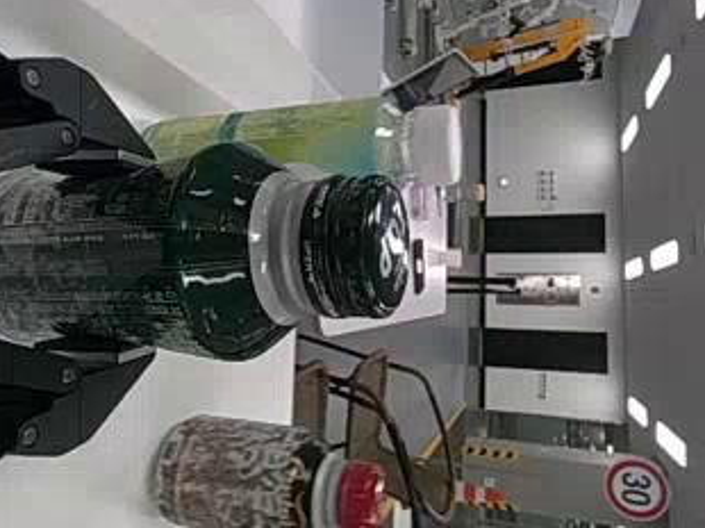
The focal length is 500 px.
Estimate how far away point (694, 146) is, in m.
5.246
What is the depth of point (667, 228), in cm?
624.8
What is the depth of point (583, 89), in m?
9.166
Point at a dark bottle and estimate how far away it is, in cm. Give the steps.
Location: (249, 474)
Opposite edges: (153, 472), (383, 472)
Apparent span = 383 − 153 = 230 px
Physical span ≈ 13.6 cm
Distance = focal length × physical span / apparent span = 500 × 13.6 / 230 = 29.6 cm
